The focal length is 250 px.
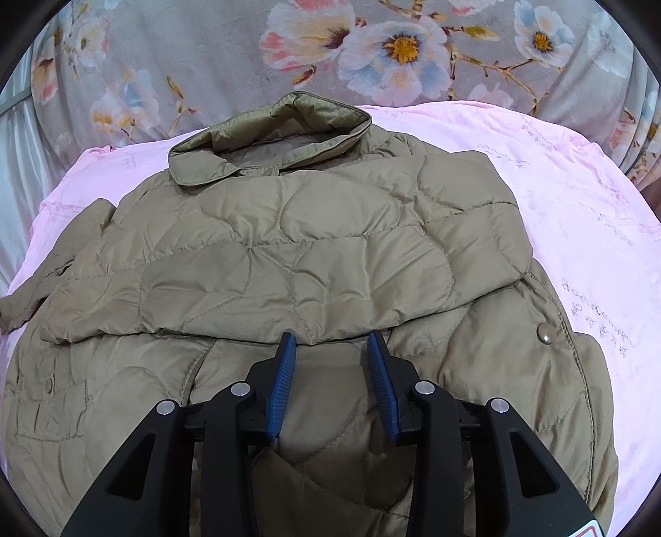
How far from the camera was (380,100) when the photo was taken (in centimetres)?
41.5

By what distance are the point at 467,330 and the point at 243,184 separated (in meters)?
0.18

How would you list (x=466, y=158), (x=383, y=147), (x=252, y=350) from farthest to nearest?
(x=383, y=147), (x=466, y=158), (x=252, y=350)

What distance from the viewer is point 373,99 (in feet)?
1.36

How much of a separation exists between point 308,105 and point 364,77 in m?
0.24

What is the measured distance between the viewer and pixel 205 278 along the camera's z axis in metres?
0.14

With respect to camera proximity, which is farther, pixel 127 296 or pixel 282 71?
pixel 282 71

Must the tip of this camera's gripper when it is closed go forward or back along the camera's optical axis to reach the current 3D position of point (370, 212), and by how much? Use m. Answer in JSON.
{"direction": "forward", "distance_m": 0.035}

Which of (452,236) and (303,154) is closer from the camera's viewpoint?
(452,236)

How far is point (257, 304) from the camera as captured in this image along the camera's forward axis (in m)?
0.12

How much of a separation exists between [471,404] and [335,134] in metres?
0.29

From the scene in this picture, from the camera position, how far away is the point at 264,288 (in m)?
0.13

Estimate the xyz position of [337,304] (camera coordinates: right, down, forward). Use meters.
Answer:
(0.003, 0.013, 0.122)

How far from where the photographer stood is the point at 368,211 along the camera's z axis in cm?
16.5

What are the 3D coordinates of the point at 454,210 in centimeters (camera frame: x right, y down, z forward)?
(8.6, -4.7, 16.2)

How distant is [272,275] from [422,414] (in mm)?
103

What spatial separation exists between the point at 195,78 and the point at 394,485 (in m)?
0.62

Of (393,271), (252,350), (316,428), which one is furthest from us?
(393,271)

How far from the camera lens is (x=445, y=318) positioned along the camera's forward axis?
0.369 feet

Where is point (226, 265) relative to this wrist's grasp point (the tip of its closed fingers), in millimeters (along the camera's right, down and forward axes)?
(-64, -43, 13)

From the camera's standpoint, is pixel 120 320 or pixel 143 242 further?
pixel 143 242

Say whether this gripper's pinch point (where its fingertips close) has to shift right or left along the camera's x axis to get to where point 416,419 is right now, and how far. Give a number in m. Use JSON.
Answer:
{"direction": "right", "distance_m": 0.023}

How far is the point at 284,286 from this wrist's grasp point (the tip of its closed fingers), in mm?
41

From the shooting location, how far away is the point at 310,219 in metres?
0.16

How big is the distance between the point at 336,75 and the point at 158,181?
363 millimetres

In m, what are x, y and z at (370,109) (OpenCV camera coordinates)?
(0.074, -0.321, 0.411)

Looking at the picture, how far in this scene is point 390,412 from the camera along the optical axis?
68 mm
